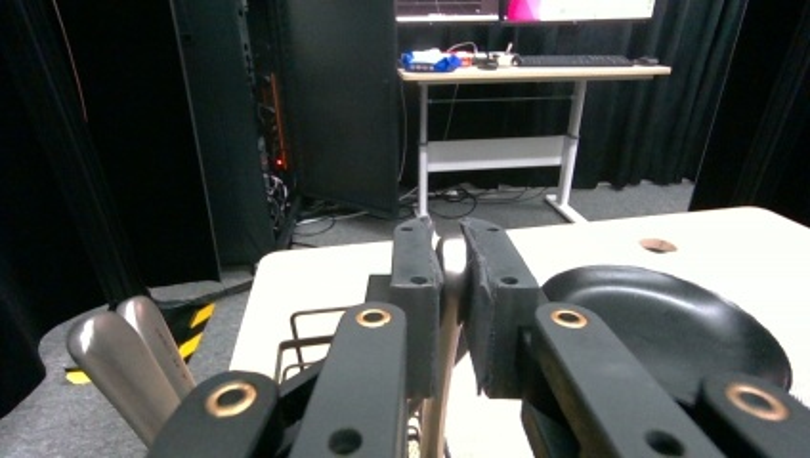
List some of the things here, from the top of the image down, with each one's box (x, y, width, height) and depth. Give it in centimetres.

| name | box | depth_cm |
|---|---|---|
| black server cabinet | [273, 0, 126, 216] | 164.6 |
| black keyboard | [514, 55, 120, 12] | 156.6 |
| white desk | [399, 65, 272, 156] | 202.8 |
| white desk | [231, 208, 579, 250] | 54.2 |
| black plate | [543, 265, 248, 141] | 41.1 |

